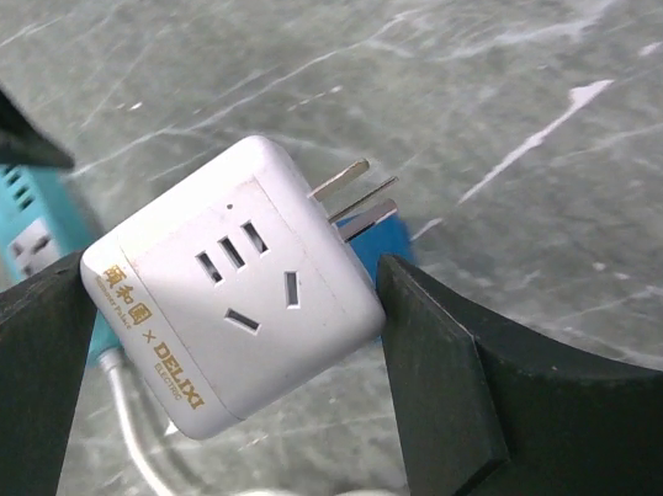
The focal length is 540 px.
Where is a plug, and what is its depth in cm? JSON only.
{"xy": [228, 283], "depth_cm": 12.4}
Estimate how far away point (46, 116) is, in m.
0.410
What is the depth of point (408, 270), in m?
0.127
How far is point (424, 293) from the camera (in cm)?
10.9
